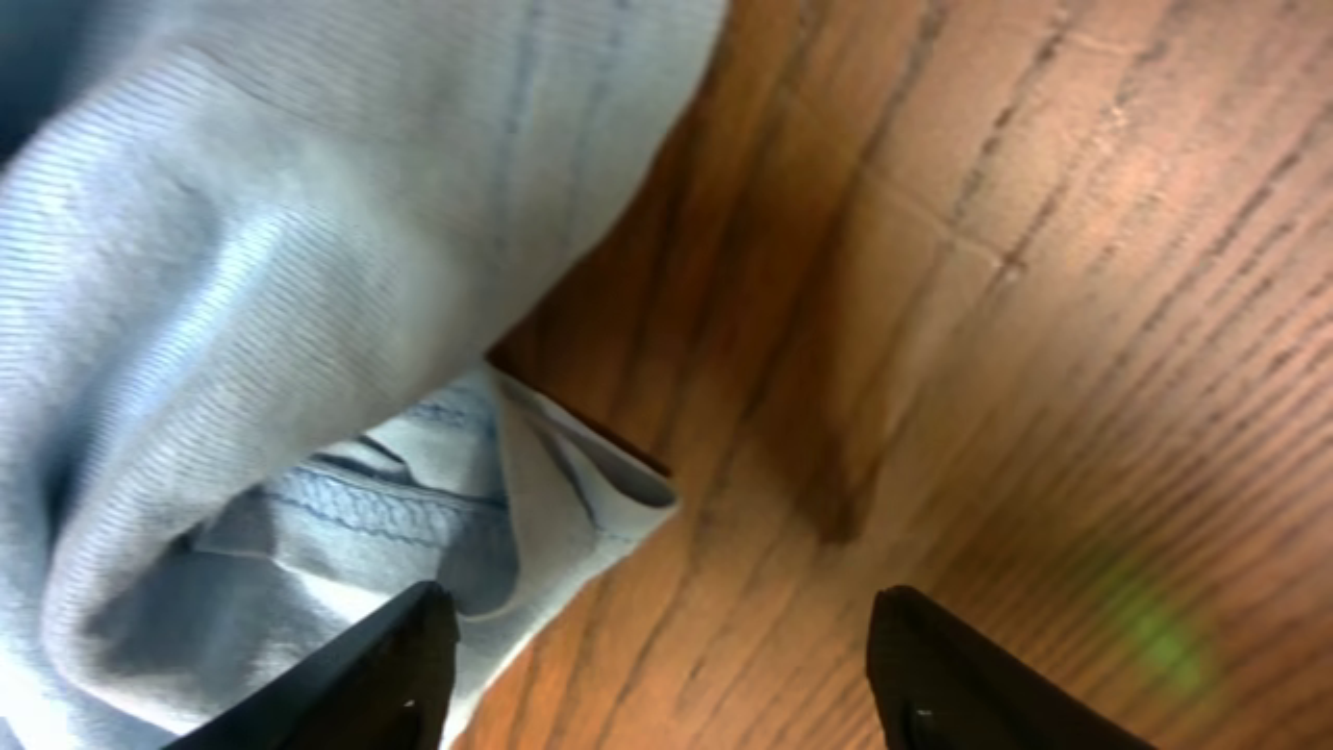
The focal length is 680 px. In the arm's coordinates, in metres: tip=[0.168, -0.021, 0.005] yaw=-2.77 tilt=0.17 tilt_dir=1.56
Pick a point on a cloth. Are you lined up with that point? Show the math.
Cloth: pixel (313, 180)
Going straight down, the gripper lands at: (666, 533)
Offset right in the picture ~ -0.033 m
Offset up in the picture ~ 0.062 m
Picture right, in the arm's axes = (cos(yaw), sin(yaw)) = (cos(-2.77), sin(-2.77)) = (-0.932, -0.363)
Picture up, in the arm's axes = (-sin(yaw), cos(yaw)) = (0.363, -0.932)
Move = offset right * picture right + offset up * picture up = -0.033 * (-0.932, -0.363) + 0.062 * (0.363, -0.932) = (0.053, -0.046) m
New position = tip + move = (0.168, -0.021) + (0.053, -0.046) = (0.221, -0.067) m
Length of the move = sqrt(0.053**2 + (-0.046)**2) = 0.070 m
Lined up (within 0.02 m)? 0.070 >= 0.02, so no
